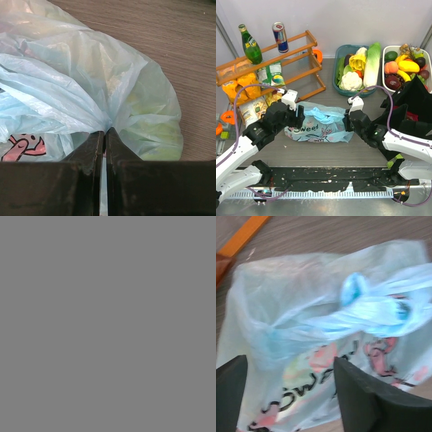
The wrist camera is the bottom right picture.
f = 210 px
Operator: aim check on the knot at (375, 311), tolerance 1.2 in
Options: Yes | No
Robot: No
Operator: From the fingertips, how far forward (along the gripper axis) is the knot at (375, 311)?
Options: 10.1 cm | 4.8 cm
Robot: 4.8 cm
